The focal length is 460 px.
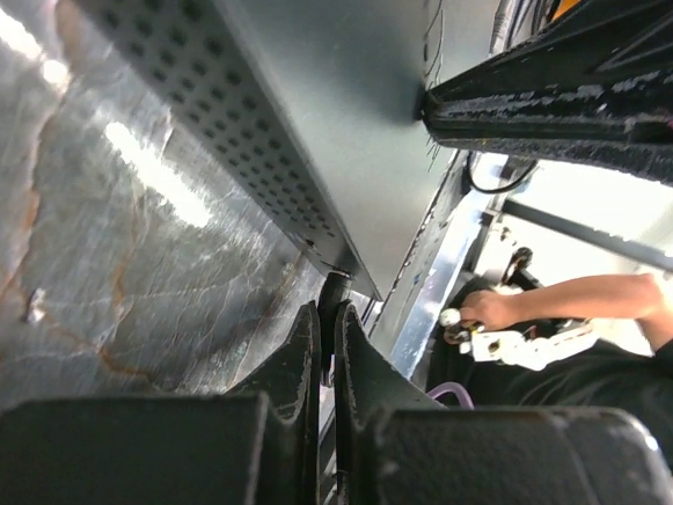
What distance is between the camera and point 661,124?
83 mm

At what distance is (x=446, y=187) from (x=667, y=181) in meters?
0.28

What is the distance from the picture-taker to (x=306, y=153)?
7.3cm

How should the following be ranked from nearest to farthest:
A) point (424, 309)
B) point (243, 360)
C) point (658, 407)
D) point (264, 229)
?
point (264, 229) → point (243, 360) → point (424, 309) → point (658, 407)

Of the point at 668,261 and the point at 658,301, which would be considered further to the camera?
the point at 668,261

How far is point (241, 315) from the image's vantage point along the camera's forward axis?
0.12m

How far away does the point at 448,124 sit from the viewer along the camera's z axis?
0.11m

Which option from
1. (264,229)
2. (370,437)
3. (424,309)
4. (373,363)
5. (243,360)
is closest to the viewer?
(370,437)

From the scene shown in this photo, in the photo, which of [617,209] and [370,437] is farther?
[617,209]

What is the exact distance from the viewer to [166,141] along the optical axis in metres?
0.07

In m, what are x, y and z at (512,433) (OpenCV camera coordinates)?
(0.013, 0.013, 0.032)

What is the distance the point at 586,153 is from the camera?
3.73 inches

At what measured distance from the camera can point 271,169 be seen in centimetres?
8.2

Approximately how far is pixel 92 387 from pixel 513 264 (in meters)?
1.18

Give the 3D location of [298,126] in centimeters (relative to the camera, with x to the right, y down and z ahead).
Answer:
(-0.6, -1.9, 6.7)

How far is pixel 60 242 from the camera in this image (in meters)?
0.06

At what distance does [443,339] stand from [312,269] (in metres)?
0.89

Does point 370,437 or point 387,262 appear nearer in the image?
point 370,437

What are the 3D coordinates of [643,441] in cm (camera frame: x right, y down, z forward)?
(2.2, 1.4, 3.2)

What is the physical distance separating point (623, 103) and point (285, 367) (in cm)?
8.3

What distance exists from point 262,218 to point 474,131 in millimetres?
55

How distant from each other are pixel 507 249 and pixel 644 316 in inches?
13.31

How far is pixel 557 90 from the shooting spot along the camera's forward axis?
0.09m
